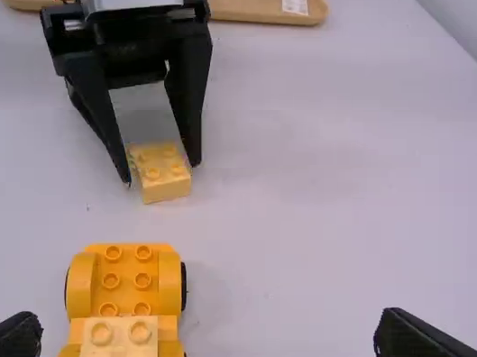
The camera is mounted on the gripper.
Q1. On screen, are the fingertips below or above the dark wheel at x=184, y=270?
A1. below

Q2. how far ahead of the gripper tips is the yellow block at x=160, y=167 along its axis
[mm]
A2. 150

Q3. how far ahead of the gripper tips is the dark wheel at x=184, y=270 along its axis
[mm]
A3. 84

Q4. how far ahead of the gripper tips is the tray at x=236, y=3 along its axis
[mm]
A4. 426

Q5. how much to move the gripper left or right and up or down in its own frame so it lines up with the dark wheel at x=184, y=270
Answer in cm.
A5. left 1.4, down 4.4

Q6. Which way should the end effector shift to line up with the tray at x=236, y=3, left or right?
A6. right

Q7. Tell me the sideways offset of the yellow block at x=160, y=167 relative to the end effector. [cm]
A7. left 3.3

